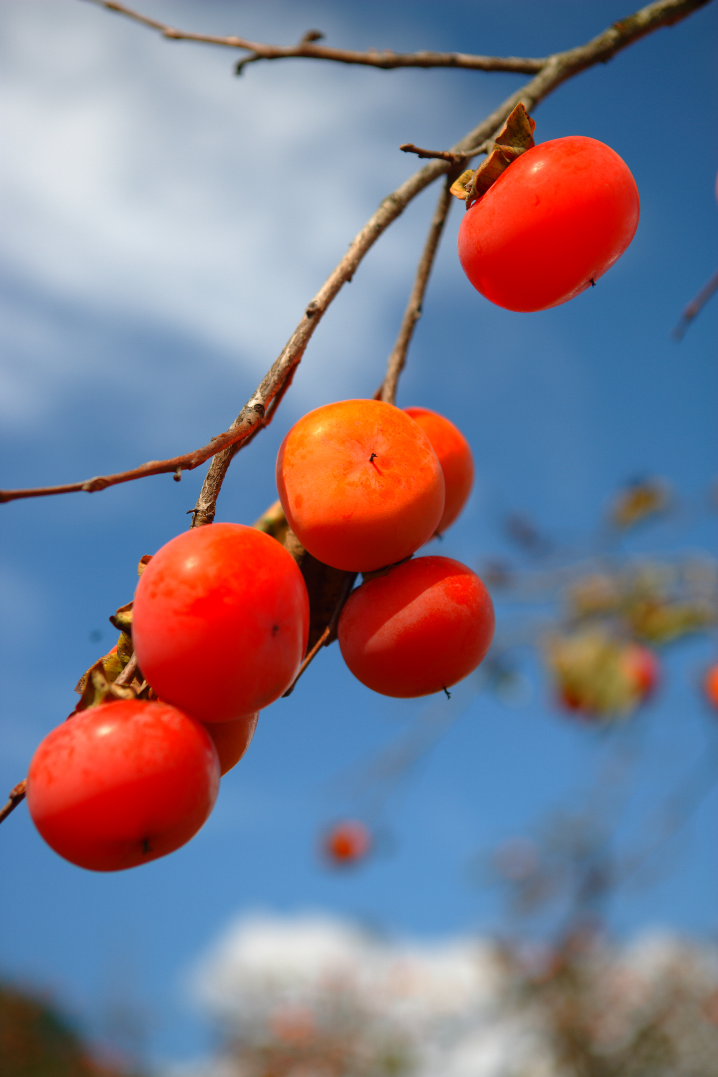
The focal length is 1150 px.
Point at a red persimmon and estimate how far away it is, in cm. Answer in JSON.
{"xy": [221, 620], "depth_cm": 35.3}
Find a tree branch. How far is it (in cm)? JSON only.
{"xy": [416, 296], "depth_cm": 47.9}
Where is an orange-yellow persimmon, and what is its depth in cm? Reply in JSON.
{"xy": [361, 484], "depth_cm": 39.3}
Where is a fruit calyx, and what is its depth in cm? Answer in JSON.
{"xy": [497, 156], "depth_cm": 43.4}
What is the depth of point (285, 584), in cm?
36.5
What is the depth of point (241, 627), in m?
0.354
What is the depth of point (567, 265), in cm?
41.9
